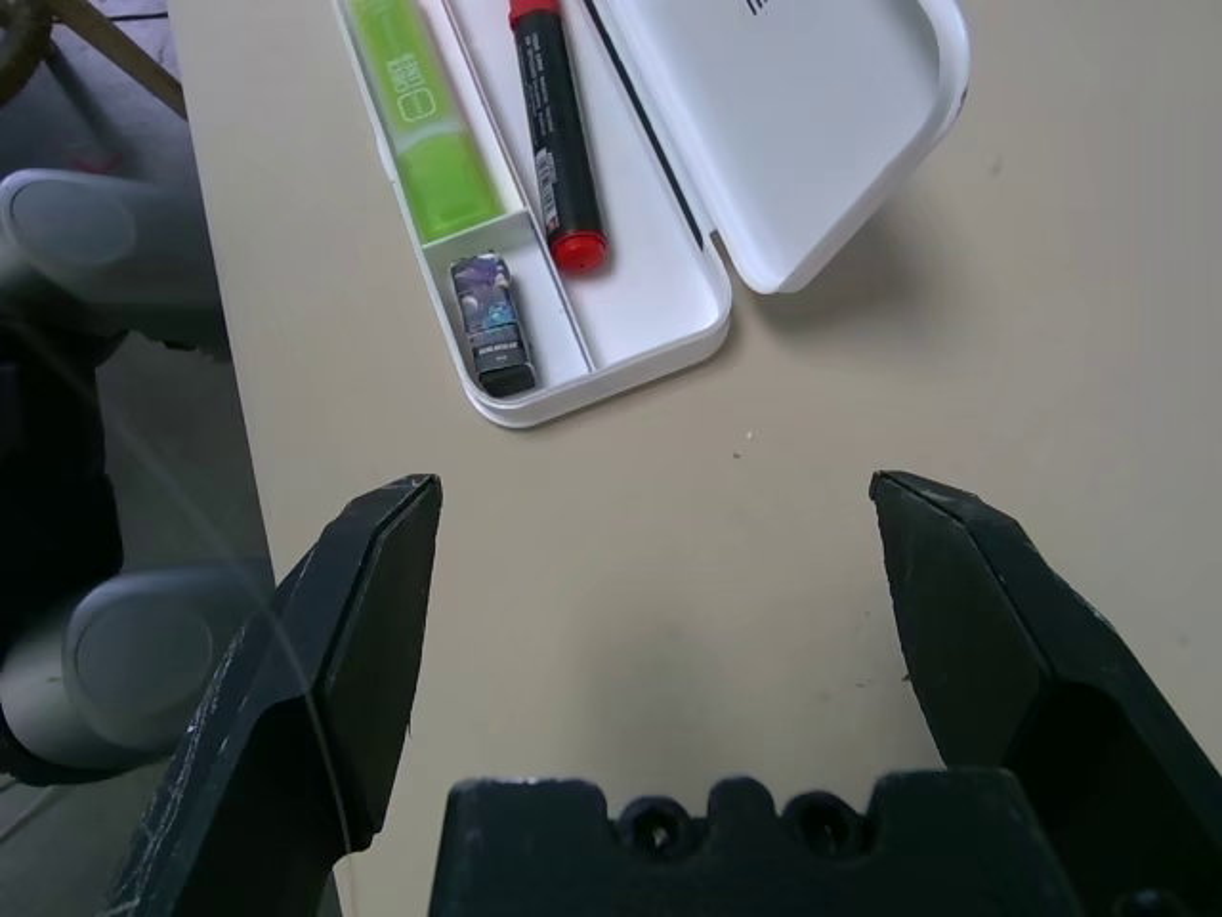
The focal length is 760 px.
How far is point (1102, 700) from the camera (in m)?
0.073
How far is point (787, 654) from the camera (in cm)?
21.2
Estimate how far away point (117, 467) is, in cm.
41.1
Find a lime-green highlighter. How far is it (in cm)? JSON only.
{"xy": [424, 134], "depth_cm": 24.8}
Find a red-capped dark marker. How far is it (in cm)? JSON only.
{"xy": [556, 130], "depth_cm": 24.2}
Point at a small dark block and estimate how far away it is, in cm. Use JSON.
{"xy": [491, 321], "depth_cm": 22.7}
